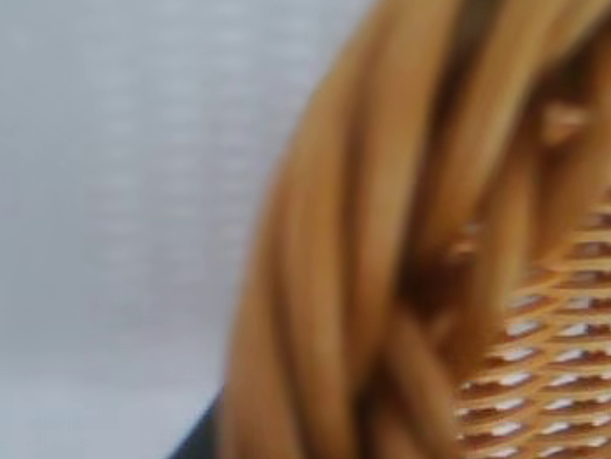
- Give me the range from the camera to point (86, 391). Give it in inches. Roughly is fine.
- Looks like 8 inches.
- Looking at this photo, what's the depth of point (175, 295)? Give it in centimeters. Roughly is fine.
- Estimated at 20 centimeters.
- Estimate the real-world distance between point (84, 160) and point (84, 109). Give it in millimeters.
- That's roughly 10 millimeters.
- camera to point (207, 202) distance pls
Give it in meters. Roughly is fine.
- I'd say 0.19 meters.
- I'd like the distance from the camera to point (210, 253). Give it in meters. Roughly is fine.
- That's 0.20 meters.
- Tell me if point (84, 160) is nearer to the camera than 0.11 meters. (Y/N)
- N
